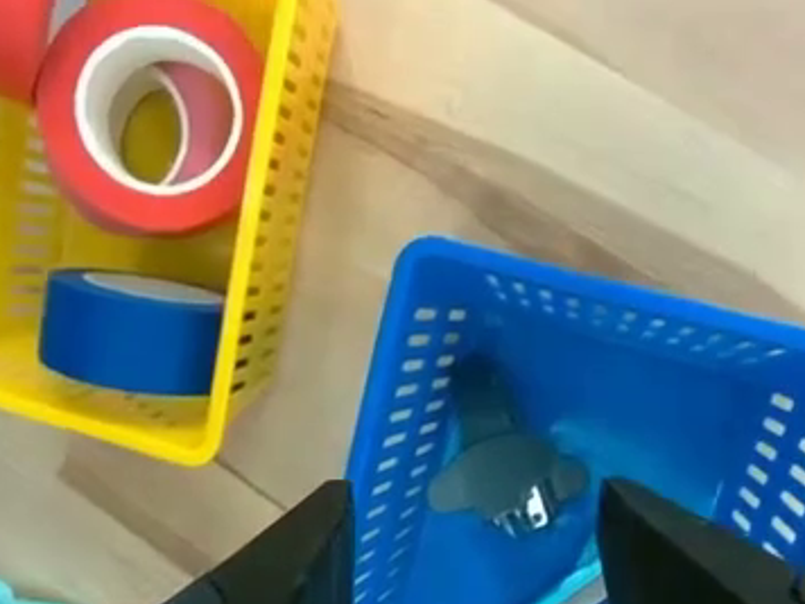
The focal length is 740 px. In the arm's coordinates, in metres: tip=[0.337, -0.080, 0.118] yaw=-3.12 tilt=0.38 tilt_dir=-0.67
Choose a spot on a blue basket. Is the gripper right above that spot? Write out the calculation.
Blue basket: at (408, 421)
Going straight down, the gripper lands at: (577, 412)
Gap right in the image ≈ -0.044 m
Gap up in the image ≈ 0.000 m
Image right, in the arm's axes = (cos(yaw), sin(yaw)) = (cos(-3.12), sin(-3.12)) = (-1.000, -0.022)
Image up, in the arm's axes = (-sin(yaw), cos(yaw)) = (0.022, -1.000)
Move = gap right * image right + gap up * image up = -0.044 * (-1.000, -0.022) + 0.000 * (0.022, -1.000) = (0.044, 0.001) m
Target = tip + move = (0.337, -0.080) + (0.044, 0.001) = (0.381, -0.079) m
Distance to move = sqrt(0.044^2 + 0.001^2) = 0.044 m
Lined up (within 0.02 m)? 0.044 >= 0.02, so no
